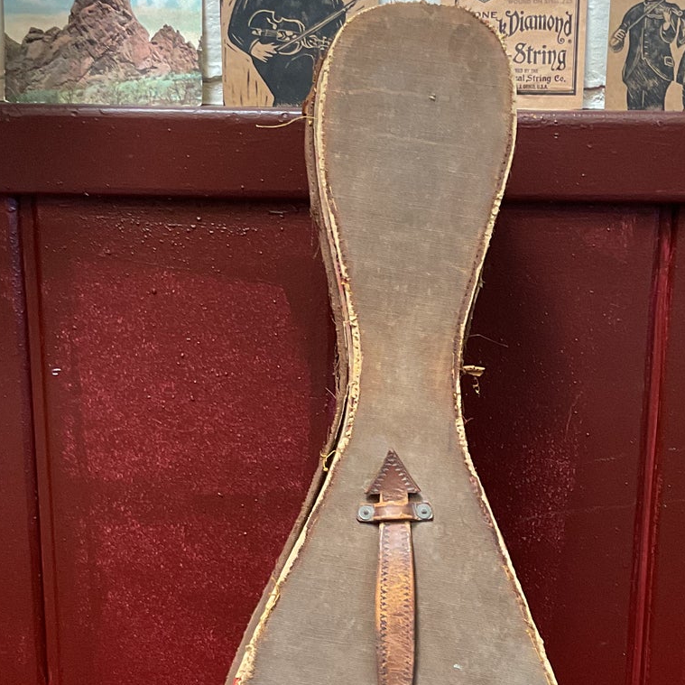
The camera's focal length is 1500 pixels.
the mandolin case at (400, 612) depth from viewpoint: 33.7 inches
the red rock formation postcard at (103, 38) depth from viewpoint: 41.1 inches
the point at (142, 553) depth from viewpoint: 43.6 inches
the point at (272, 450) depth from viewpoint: 42.8 inches
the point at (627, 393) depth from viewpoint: 42.4 inches
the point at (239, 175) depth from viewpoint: 40.6 inches
